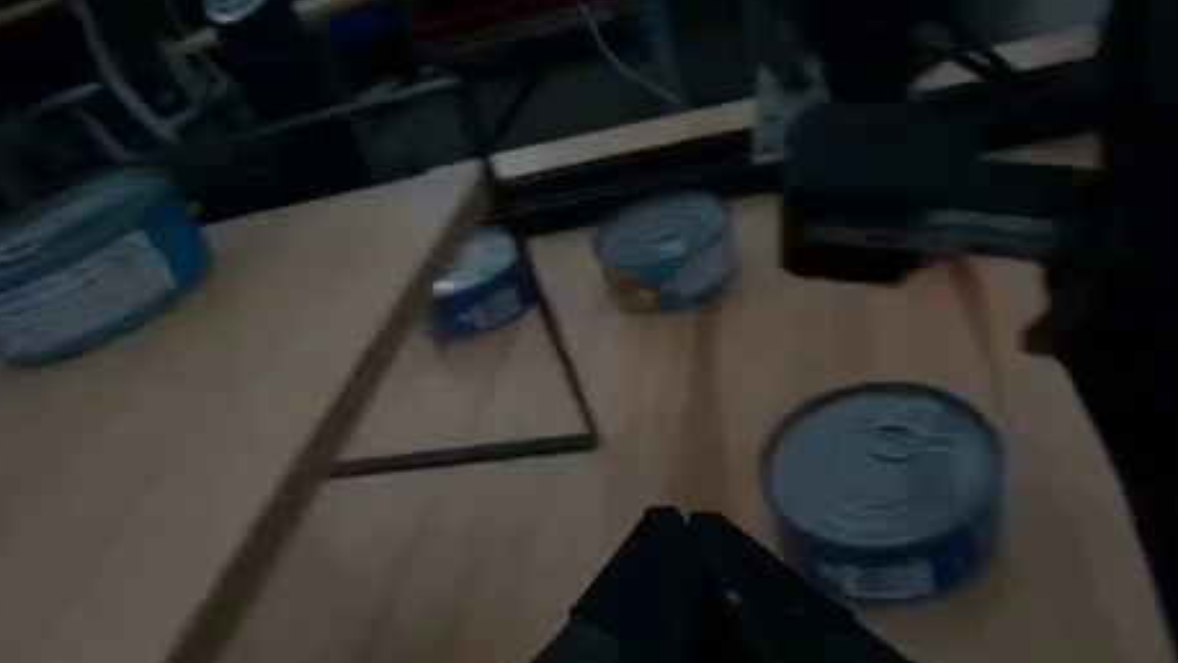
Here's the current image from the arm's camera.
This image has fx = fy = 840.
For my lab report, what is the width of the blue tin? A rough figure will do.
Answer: 8 cm
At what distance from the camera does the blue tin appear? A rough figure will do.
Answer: 29 cm
